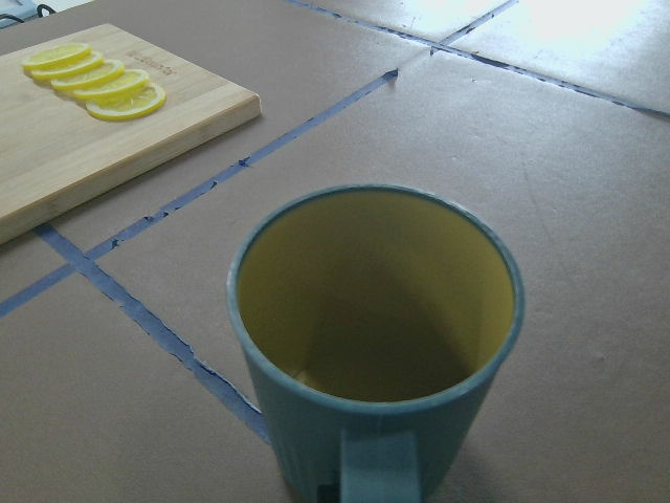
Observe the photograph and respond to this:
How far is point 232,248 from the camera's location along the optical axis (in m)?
0.29

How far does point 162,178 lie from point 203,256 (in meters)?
0.09

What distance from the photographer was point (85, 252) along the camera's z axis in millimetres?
286

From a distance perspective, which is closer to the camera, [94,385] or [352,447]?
[352,447]

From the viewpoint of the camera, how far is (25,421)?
212 millimetres

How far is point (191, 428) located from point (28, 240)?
0.17 meters

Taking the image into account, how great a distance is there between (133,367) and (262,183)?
150mm

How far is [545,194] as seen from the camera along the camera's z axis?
0.32m

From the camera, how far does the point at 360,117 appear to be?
393 mm

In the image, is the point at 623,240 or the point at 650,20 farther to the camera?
the point at 650,20

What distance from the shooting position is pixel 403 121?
388mm

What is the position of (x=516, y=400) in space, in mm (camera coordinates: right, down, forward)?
(81, 65, 217)

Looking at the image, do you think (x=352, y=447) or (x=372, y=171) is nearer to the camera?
(x=352, y=447)

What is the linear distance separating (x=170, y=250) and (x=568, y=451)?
227mm

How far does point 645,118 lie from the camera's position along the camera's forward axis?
38.9 cm

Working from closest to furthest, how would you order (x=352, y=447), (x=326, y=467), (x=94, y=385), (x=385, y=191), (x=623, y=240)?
(x=352, y=447), (x=326, y=467), (x=385, y=191), (x=94, y=385), (x=623, y=240)

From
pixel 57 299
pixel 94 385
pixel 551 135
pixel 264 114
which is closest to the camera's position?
pixel 94 385

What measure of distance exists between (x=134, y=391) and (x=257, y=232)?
122mm

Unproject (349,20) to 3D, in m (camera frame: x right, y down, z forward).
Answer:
(0.015, -0.262, 0.546)

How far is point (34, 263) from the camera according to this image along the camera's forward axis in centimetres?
28.0

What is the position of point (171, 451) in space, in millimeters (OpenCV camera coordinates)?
(-68, 82, 203)

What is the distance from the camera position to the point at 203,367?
23.0 centimetres

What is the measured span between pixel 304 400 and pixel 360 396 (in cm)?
10.2
